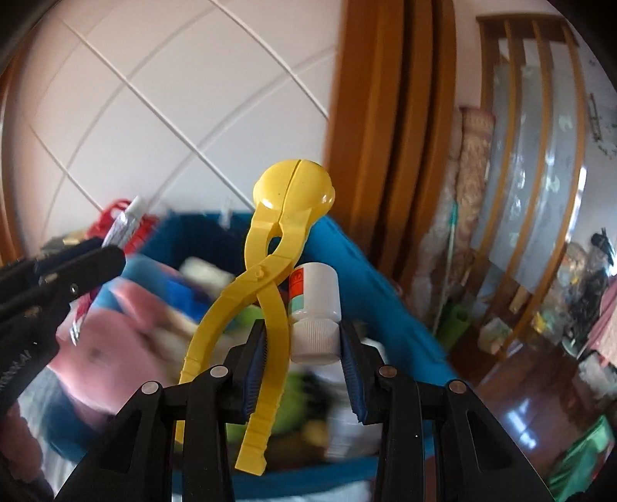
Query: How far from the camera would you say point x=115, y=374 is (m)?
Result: 0.113m
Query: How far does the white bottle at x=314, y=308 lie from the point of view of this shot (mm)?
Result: 108mm
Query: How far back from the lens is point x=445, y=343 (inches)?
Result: 43.9in
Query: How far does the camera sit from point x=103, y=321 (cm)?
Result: 13.6cm
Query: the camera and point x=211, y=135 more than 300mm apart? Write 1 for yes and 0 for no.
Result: 1
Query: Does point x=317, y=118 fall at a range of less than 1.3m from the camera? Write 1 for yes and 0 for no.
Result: 1
